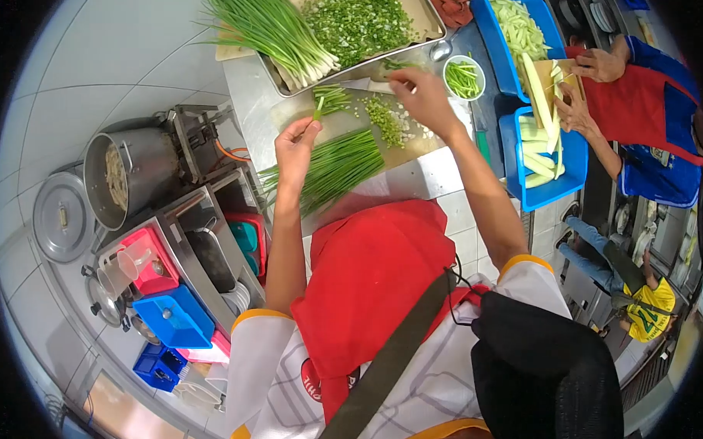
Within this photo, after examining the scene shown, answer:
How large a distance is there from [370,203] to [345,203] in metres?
0.06

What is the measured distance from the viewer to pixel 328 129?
0.45 meters

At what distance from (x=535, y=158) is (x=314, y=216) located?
591mm

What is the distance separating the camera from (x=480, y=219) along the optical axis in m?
0.35

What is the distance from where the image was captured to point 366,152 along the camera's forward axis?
458 mm

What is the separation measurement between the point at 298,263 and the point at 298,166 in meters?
0.17

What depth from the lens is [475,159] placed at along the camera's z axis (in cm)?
31.0

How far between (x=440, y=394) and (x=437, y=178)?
0.45m

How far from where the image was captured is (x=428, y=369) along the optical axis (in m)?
0.17

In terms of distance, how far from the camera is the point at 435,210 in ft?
1.82

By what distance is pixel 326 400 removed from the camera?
6.47 inches

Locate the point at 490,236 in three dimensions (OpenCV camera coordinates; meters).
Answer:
(0.229, 0.029, 0.344)

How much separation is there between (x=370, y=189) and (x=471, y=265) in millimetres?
1347

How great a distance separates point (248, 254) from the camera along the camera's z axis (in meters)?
1.12

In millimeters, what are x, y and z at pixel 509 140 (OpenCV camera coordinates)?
(352, -176, 422)

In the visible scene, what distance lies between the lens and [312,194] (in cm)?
49.2

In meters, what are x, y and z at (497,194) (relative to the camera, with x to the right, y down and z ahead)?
(0.224, -0.039, 0.314)
